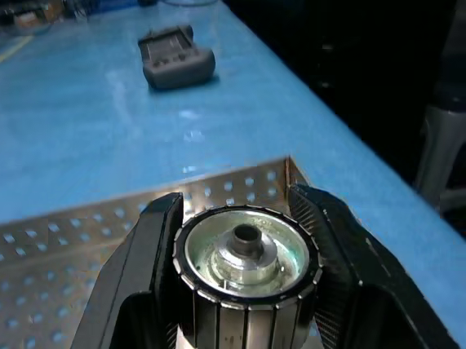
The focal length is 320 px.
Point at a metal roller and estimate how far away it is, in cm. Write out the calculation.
Pixel: (247, 262)
Edge pixels: (179, 277), (320, 277)
Size in pixels = 320 - 179 = 141 px
Physical size ≈ 3.0 cm
Depth = focal length × physical size / size in pixels = 320 × 3.0 / 141 = 6.8 cm
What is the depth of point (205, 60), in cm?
37.8
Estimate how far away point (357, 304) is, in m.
0.06
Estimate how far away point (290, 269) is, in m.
0.07
